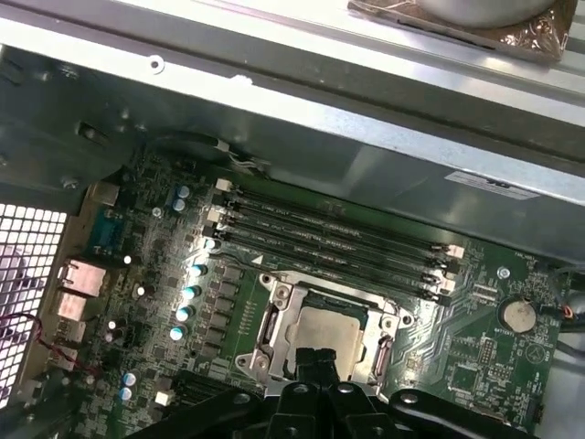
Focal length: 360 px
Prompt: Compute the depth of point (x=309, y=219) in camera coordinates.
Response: I'd estimate 23.7 centimetres.

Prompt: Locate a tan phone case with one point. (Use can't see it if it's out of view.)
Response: can't see it

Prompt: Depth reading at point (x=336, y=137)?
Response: That's 9.3 centimetres.

